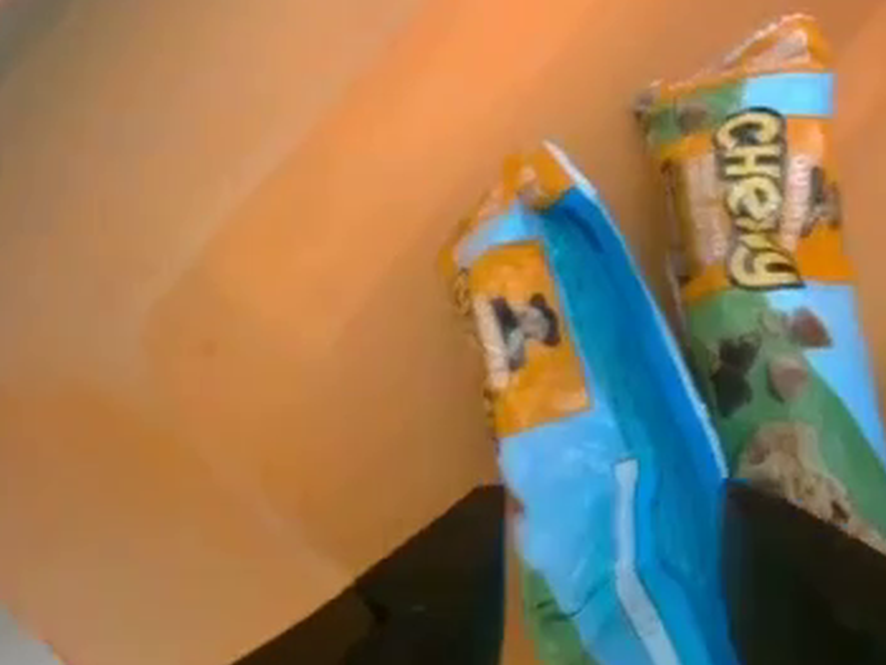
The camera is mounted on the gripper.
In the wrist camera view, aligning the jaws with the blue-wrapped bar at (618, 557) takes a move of 6 millimeters right and 14 millimeters down.
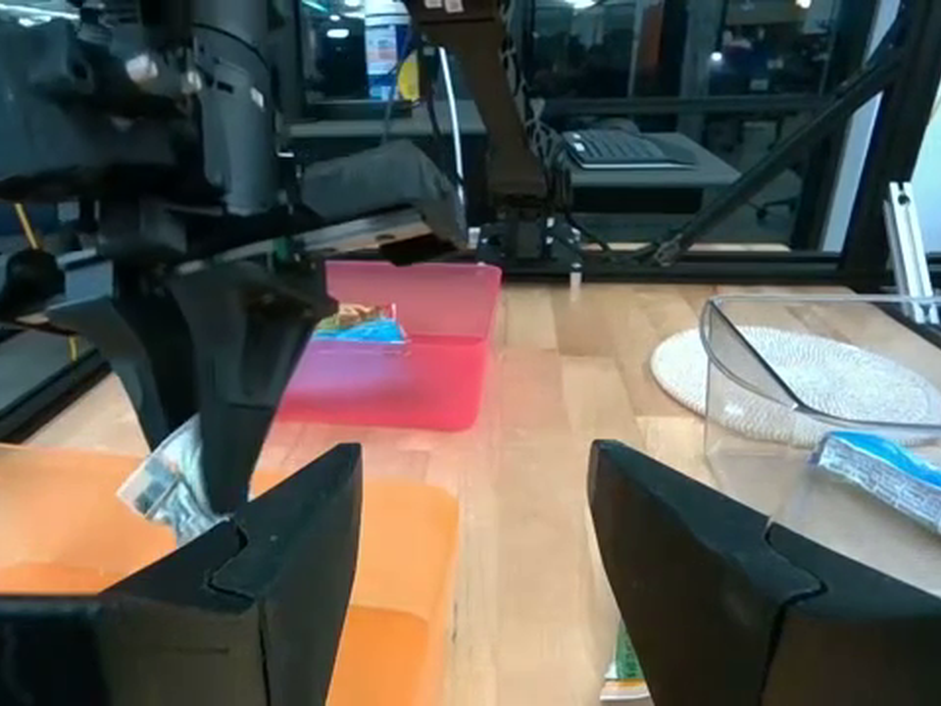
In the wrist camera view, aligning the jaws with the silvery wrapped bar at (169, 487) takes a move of 86 millimeters left and 47 millimeters down.
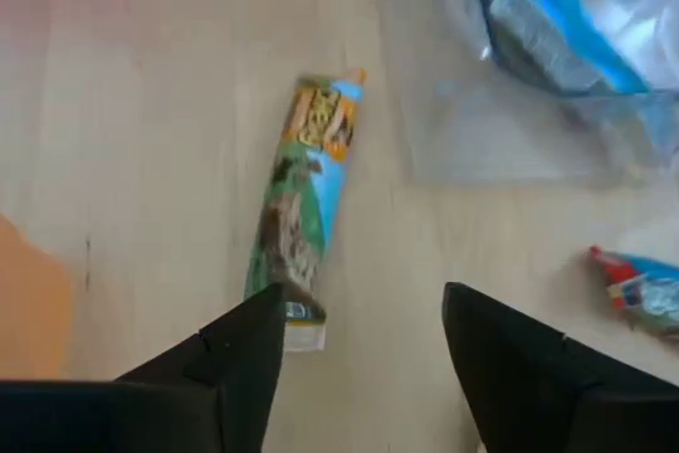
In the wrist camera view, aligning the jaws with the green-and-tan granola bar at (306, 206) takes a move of 14 millimeters left and 7 millimeters up.
